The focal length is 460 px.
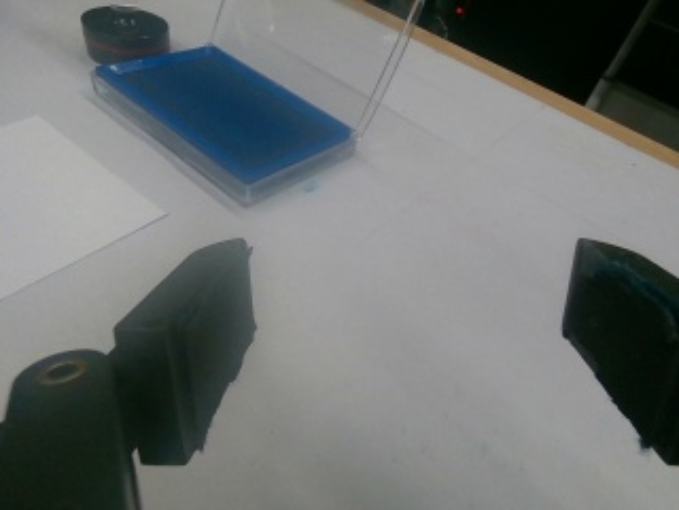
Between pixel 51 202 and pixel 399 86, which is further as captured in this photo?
pixel 399 86

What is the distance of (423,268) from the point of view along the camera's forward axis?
0.23m

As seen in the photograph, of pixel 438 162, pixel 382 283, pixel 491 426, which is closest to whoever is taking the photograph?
pixel 491 426

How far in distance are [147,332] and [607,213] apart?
0.31m

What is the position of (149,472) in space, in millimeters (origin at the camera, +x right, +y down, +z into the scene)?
(-57, 66, 143)

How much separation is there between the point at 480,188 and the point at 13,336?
0.806 feet

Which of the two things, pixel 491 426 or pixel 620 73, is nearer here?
pixel 491 426

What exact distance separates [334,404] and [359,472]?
0.03 m

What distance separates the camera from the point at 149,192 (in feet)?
0.76

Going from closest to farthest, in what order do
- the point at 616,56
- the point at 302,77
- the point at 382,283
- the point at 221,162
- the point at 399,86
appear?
the point at 382,283
the point at 221,162
the point at 302,77
the point at 399,86
the point at 616,56

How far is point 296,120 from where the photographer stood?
0.907 ft

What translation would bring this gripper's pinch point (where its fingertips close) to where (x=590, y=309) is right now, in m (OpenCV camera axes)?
(0.033, 0.004, -0.024)

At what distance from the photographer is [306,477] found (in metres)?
0.15

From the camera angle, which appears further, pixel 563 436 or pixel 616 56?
pixel 616 56

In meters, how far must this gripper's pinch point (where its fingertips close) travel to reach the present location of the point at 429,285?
0.11

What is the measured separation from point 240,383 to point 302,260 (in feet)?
0.22

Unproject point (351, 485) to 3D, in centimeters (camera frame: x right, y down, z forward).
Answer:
(0.4, 7.4, 14.8)

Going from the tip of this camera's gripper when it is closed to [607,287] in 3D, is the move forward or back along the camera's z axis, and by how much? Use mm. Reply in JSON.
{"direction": "back", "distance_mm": 29}

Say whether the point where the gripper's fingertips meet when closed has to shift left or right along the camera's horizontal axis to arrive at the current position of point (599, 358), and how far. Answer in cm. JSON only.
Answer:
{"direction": "right", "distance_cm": 3.3}

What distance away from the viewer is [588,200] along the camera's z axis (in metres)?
0.30

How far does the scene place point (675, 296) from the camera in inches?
2.74

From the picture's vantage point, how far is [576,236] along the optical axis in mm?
267

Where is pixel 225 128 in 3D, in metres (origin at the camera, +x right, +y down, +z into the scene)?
(-0.062, -0.069, 0.258)

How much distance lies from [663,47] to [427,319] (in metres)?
1.54

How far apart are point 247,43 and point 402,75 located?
5.38 inches

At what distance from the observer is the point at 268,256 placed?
215mm

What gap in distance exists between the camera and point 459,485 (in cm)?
15.3
